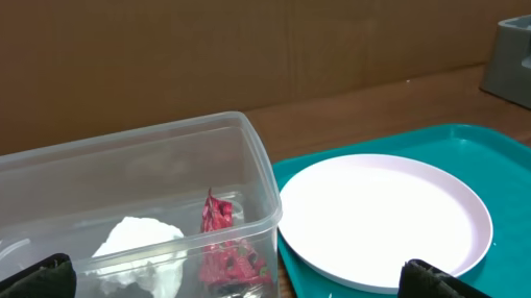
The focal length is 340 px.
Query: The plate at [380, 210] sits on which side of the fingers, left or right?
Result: Right
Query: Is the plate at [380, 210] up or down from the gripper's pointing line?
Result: Down
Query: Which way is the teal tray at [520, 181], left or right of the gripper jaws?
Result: Right
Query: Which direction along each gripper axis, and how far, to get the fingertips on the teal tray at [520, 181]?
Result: Right by 29.3 cm, then down by 10.8 cm, then forward by 23.1 cm
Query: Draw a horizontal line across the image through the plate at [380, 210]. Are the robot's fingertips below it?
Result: Yes
